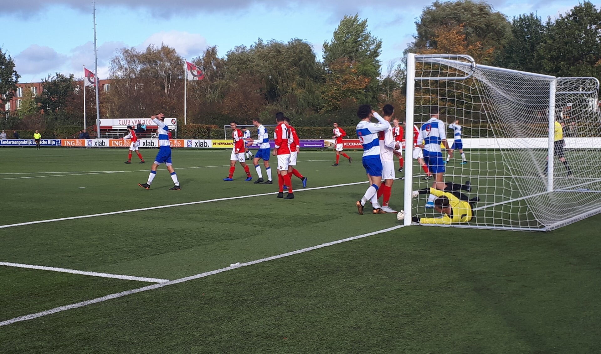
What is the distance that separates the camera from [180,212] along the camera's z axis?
10.5 meters

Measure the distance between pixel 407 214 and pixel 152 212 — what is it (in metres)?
5.13

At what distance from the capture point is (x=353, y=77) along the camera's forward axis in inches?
2158

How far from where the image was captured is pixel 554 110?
11875 mm

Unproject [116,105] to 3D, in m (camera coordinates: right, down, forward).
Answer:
(-24.87, -9.73, 71.44)

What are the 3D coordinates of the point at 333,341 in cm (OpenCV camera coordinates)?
(25, 124, 398)

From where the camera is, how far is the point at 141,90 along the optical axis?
226 ft

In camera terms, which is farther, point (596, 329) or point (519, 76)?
point (519, 76)

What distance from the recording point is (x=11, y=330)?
4258mm

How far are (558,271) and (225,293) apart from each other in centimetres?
358

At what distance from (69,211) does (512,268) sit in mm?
8541

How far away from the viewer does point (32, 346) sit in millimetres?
3947

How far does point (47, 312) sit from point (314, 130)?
138 feet

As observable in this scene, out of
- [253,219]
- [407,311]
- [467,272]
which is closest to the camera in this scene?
[407,311]

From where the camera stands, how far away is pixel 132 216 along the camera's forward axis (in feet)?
33.4

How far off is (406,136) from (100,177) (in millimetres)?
13277

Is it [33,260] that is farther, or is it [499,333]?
[33,260]

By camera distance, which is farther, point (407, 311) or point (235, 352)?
point (407, 311)

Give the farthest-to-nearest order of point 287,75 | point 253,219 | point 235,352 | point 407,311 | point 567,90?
point 287,75 → point 567,90 → point 253,219 → point 407,311 → point 235,352

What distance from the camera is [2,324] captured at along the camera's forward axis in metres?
4.40

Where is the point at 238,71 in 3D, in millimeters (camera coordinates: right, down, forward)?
(-7239, -12272, 61438)

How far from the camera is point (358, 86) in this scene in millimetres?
54906

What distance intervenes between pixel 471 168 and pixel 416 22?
180 ft
